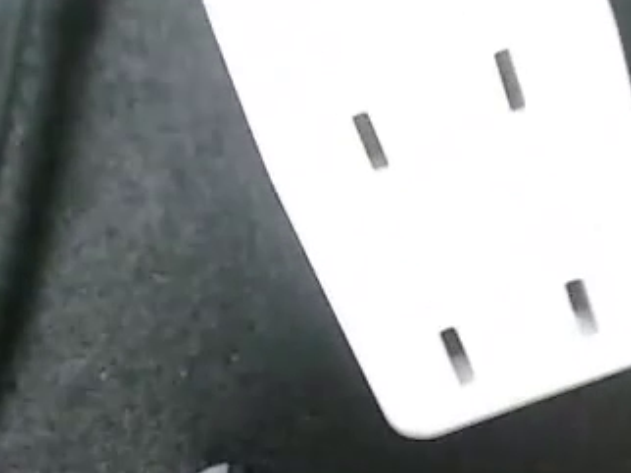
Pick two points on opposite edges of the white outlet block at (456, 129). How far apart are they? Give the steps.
True span: about 3.0 cm
Opposite edges: (279, 194), (627, 68)
Span in pixels = sqrt((627 - 279)^2 + (194 - 68)^2) = 370 px
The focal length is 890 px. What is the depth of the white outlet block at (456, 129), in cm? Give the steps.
Distance from the camera = focal length * true span / span in pixels = 890 * 3.0 / 370 = 7.2 cm
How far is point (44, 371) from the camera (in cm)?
10.7
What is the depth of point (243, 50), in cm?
7.1
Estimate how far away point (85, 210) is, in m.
0.097
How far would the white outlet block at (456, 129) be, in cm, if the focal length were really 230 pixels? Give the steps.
Distance from the camera = focal length * true span / span in pixels = 230 * 3.0 / 370 = 1.9 cm
